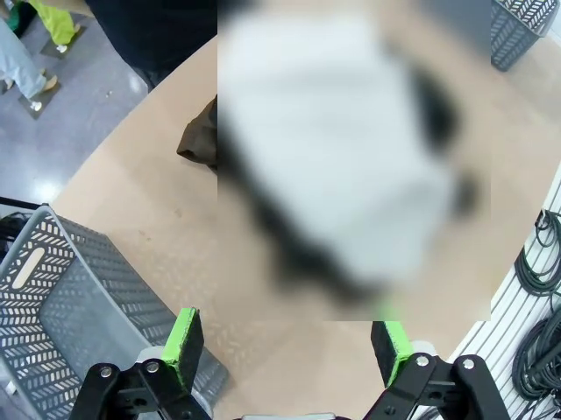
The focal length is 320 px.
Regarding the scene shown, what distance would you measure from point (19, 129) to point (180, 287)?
6.708ft

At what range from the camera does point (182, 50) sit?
56.0 centimetres

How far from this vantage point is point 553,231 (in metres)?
0.504

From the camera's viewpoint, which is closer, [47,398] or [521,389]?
[47,398]

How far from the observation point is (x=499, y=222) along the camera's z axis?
384mm

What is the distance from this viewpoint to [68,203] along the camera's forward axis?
0.433 m

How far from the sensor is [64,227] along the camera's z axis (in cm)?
29.9

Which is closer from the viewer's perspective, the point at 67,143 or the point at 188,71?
the point at 188,71

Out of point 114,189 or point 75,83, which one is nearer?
point 114,189

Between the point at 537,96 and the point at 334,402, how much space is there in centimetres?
62.1

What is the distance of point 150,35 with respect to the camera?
19.24 inches

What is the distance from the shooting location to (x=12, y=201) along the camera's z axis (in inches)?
41.16

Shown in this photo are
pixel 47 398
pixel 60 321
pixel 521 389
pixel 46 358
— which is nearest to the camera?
pixel 47 398

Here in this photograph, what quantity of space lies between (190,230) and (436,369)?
36.6cm

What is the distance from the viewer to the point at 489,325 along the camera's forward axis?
0.486 meters

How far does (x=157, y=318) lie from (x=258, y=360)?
0.448 ft

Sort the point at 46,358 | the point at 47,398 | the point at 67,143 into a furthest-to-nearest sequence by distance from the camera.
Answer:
the point at 67,143
the point at 46,358
the point at 47,398

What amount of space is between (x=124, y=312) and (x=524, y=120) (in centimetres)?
64.2

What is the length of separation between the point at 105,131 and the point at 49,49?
1.124 metres

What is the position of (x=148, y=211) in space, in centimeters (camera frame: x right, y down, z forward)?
(-18.3, -0.1, 42.0)

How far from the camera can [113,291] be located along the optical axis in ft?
0.954

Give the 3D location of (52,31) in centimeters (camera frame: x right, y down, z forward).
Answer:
(-152.8, -121.5, 147.9)

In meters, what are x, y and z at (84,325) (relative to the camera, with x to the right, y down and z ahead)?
(-0.290, 0.170, 0.389)
